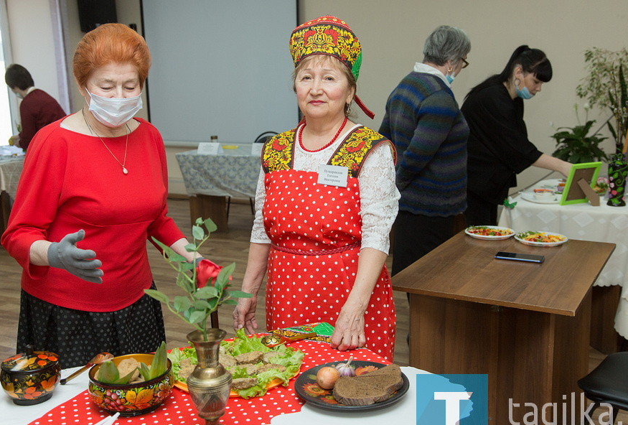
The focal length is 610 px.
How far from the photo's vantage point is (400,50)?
21.0 ft

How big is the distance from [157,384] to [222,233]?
4.96 m

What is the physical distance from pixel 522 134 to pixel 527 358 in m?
1.55

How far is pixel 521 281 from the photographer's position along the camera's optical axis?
80.3 inches

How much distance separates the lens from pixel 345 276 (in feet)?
5.52

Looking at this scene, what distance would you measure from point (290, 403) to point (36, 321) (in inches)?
33.0

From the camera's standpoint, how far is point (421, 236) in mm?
3021

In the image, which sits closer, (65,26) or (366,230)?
(366,230)

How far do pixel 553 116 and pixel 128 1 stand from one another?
550cm

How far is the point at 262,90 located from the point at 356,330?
19.7ft

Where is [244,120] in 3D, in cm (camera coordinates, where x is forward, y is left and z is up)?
(741, 84, 111)

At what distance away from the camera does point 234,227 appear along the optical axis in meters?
6.39

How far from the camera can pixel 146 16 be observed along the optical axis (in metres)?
7.79

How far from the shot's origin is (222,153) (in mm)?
5816

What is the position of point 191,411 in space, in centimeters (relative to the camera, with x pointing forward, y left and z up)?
(118, 23, -38)

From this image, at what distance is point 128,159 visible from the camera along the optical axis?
5.44 ft

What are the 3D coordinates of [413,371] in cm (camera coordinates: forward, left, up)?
(133, -21, -34)

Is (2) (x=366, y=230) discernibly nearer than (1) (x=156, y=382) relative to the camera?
No

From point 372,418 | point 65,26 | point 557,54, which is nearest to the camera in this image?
point 372,418

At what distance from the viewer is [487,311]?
2246 millimetres

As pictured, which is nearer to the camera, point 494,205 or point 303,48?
point 303,48

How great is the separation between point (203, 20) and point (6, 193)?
122 inches

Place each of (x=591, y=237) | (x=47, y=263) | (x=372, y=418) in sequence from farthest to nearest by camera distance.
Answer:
1. (x=591, y=237)
2. (x=47, y=263)
3. (x=372, y=418)
